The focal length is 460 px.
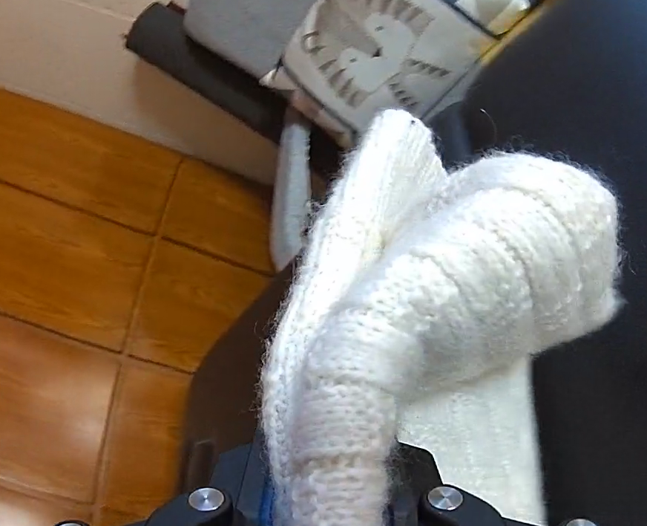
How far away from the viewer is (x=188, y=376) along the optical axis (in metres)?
1.10

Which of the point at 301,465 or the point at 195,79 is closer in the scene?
the point at 301,465

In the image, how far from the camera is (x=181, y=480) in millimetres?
870

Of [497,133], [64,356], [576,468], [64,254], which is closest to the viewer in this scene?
[576,468]

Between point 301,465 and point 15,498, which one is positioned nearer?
point 301,465

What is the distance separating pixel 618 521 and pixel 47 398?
1062 millimetres

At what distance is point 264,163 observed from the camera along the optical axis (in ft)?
5.12

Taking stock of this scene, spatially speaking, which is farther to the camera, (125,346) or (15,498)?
(125,346)

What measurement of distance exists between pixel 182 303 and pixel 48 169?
0.59m

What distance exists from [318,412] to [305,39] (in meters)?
0.88

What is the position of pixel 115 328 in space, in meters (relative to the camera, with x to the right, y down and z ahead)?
(-0.526, 0.159, 1.058)

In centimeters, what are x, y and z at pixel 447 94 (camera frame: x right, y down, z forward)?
(23.0, -31.5, 78.8)

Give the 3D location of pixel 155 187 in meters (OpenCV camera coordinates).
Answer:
(-0.532, -0.244, 1.368)

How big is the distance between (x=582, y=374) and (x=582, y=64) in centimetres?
23.3

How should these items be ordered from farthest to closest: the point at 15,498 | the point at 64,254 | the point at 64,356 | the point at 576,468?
the point at 64,254 > the point at 64,356 > the point at 15,498 > the point at 576,468

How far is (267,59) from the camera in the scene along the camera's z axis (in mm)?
963

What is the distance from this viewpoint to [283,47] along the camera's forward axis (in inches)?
36.68

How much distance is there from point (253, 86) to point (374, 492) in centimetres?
113.4

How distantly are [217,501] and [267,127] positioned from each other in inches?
45.72

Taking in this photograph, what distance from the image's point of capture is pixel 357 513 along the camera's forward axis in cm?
7.1

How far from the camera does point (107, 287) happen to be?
3.619 feet

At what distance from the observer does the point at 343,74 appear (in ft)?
2.70

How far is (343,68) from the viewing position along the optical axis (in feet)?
2.67
